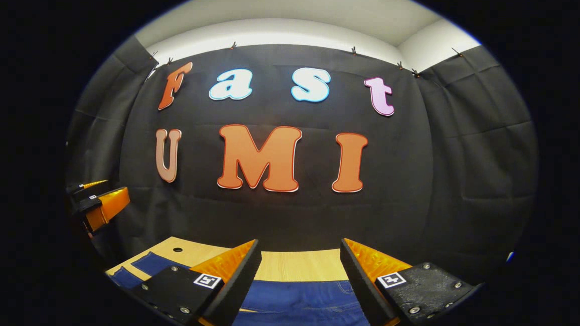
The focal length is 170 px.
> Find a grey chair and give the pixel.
I don't see the grey chair anywhere in the frame.
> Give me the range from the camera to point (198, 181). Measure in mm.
622 millimetres or so.
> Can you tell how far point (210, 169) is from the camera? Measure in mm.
Its depth is about 629 millimetres.
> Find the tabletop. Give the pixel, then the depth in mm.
(297, 272), 494 millimetres
